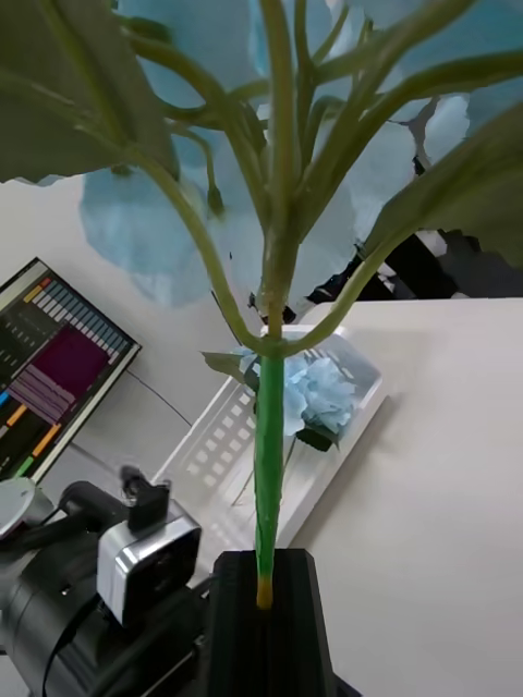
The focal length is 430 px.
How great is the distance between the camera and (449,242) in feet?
7.057

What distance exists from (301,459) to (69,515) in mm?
405

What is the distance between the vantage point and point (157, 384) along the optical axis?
2.211m

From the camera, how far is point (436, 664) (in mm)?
348

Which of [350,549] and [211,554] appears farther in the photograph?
[211,554]

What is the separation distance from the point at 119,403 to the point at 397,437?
1.810 metres

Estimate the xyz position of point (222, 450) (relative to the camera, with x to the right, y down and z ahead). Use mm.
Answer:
(-59, 179, 762)

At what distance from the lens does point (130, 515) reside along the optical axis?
0.615 feet

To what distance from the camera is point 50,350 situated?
6.077 ft

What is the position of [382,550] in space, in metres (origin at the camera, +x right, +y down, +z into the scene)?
(0.135, 0.214, 0.454)

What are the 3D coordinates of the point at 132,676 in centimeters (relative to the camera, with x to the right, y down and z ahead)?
(-5.6, 14.9, 19.2)

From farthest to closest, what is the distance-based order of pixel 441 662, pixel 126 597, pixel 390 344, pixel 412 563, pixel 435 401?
pixel 390 344 → pixel 435 401 → pixel 412 563 → pixel 441 662 → pixel 126 597

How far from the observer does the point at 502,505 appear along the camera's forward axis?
39.3 cm

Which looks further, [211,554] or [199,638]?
[211,554]

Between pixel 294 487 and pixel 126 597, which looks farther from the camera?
pixel 294 487

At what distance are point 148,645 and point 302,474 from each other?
0.438 metres

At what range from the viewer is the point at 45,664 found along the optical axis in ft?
0.706

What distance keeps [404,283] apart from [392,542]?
1.948 m

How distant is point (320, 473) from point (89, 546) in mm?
335

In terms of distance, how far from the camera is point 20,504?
298 mm

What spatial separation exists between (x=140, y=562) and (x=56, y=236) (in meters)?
2.073

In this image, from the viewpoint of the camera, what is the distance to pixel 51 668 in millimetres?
213

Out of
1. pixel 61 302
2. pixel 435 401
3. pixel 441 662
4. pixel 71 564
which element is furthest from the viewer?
pixel 61 302
